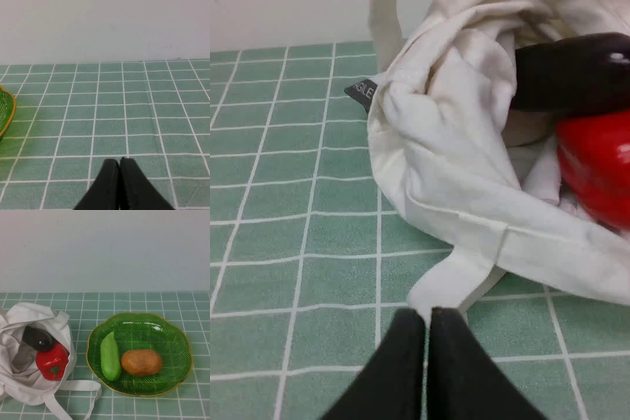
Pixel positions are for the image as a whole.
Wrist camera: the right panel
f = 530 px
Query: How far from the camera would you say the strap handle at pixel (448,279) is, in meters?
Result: That's 0.276 m.
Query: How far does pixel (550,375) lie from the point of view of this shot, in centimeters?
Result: 25.1 cm or so.
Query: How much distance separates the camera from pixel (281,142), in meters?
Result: Close to 0.403 m.
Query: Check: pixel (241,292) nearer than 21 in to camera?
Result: yes
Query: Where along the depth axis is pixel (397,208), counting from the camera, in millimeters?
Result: That's 292 mm.
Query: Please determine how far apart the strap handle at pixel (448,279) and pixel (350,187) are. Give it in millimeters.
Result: I get 117 mm.
